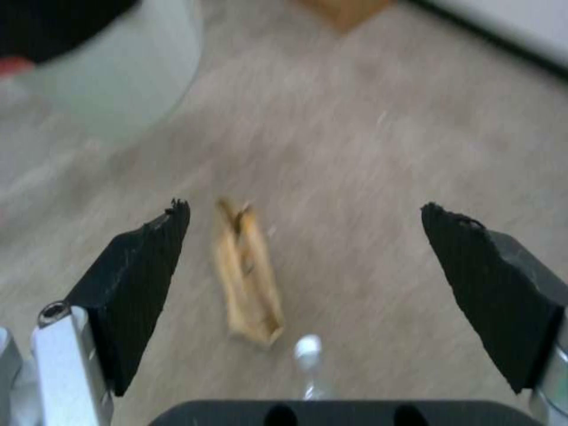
> width of the paper bag in cm?
8.7
> What distance separates the bottle cap from the camera in cm?
41.9
> what depth is the paper bag at
Give it in cm.
43.1
